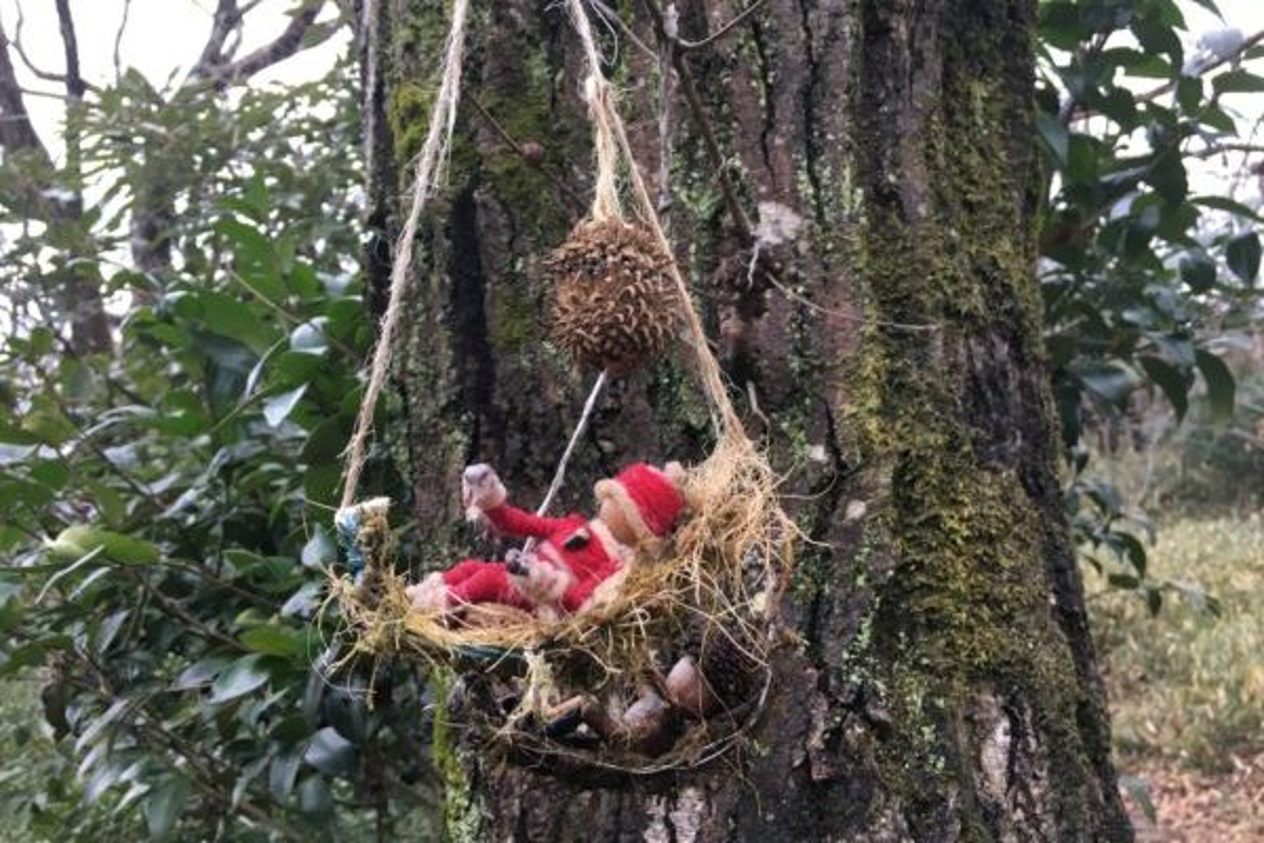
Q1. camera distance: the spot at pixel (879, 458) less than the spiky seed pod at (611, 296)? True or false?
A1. False

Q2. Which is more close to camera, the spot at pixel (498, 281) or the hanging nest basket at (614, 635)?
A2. Pretty sure it's the hanging nest basket at (614, 635).

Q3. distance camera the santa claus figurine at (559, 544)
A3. The camera is 65.6 centimetres from the santa claus figurine at (559, 544).

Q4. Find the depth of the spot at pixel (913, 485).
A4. Approximately 77.1 centimetres.

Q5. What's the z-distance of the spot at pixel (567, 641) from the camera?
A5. About 61.9 centimetres from the camera.

